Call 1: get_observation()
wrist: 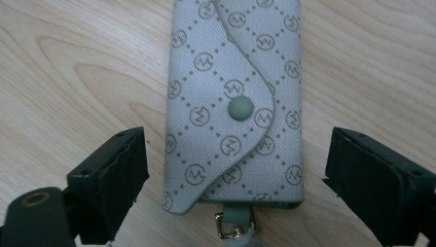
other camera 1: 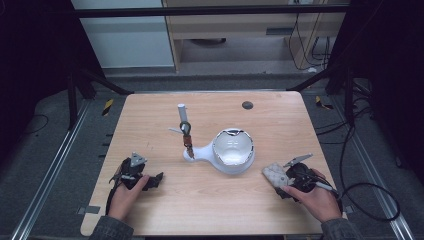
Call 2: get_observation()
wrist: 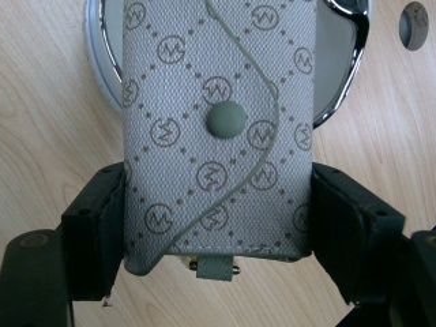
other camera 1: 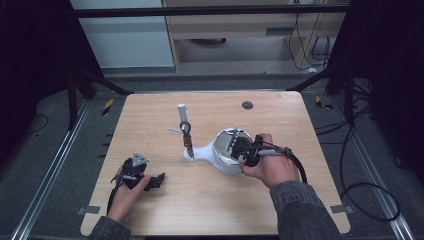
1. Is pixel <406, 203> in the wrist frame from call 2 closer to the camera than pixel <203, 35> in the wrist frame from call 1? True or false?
false
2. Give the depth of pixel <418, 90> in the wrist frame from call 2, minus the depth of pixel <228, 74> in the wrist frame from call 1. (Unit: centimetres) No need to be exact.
26 cm
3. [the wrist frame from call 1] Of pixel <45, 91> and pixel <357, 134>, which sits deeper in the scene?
pixel <45, 91>
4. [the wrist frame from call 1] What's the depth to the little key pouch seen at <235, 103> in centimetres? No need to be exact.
~9 cm
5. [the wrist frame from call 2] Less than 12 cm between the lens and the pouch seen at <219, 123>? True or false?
true
